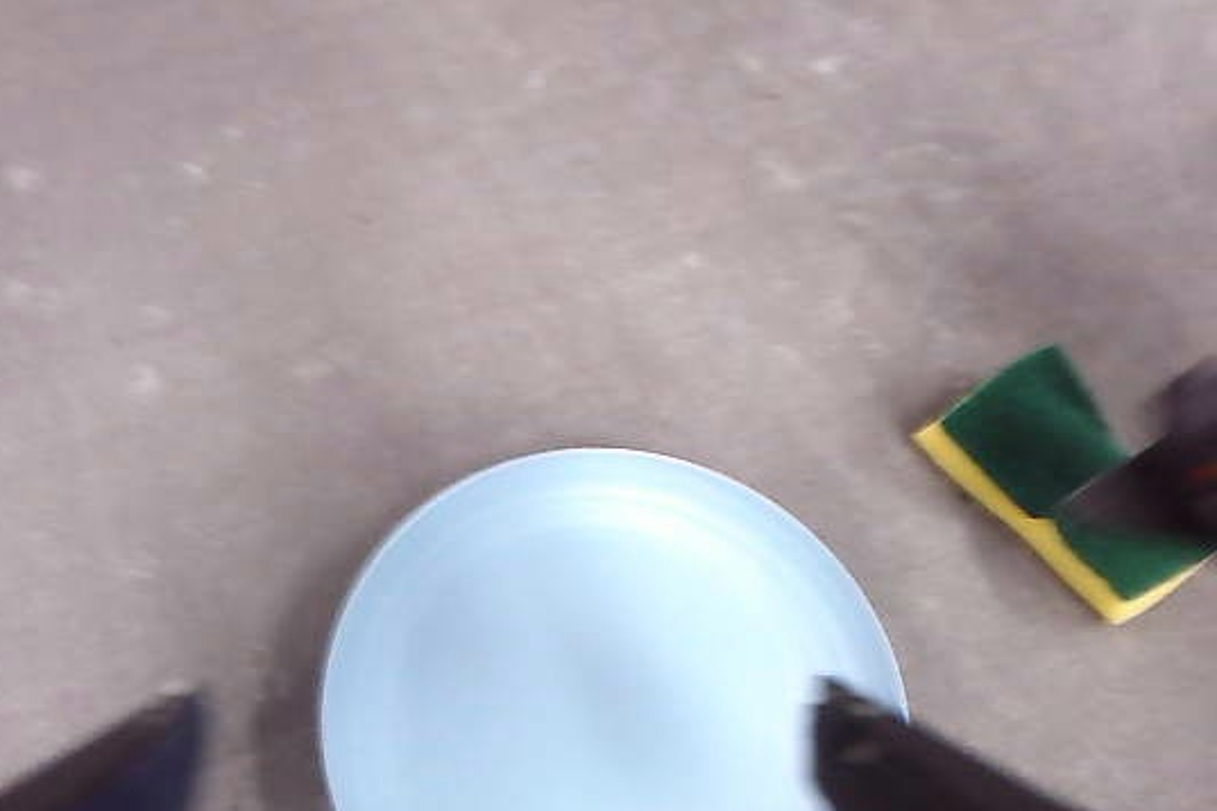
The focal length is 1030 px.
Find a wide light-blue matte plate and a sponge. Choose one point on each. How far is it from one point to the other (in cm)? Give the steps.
Wide light-blue matte plate: pixel (579, 651), depth ≈ 38.7 cm
Sponge: pixel (1027, 436), depth ≈ 41.2 cm
Gap across the image ≈ 19.8 cm
Depth gap = 41.2 - 38.7 = 2.5 cm
Straight-line distance = √(gap across the image² + depth gap²) = √(19.8² + 2.5²) = 20.0 cm
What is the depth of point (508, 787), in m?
0.362
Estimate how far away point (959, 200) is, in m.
0.517
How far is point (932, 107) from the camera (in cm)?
55.0
